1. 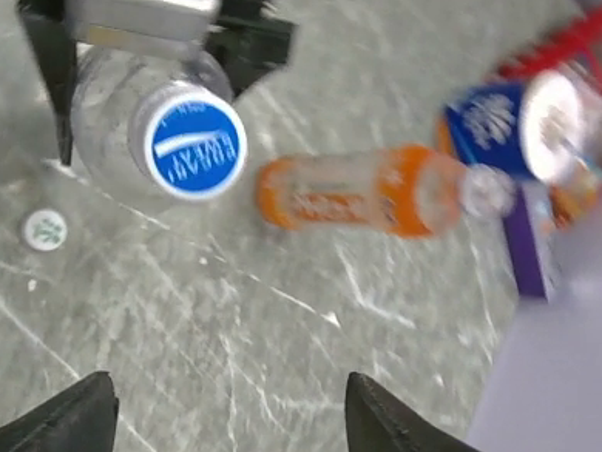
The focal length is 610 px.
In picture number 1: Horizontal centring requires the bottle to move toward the left.
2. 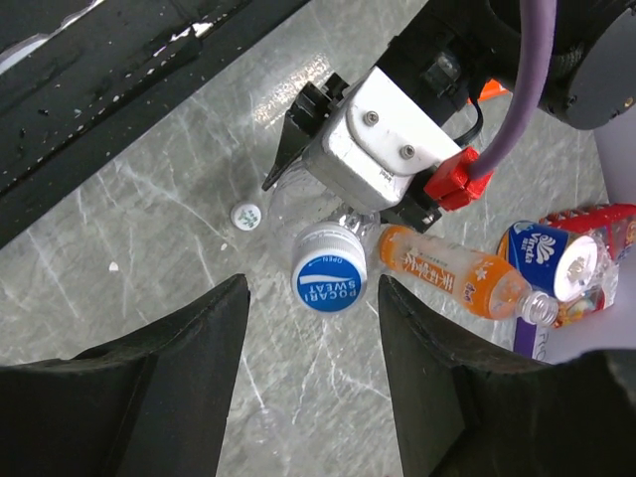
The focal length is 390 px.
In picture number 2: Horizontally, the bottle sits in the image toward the right.
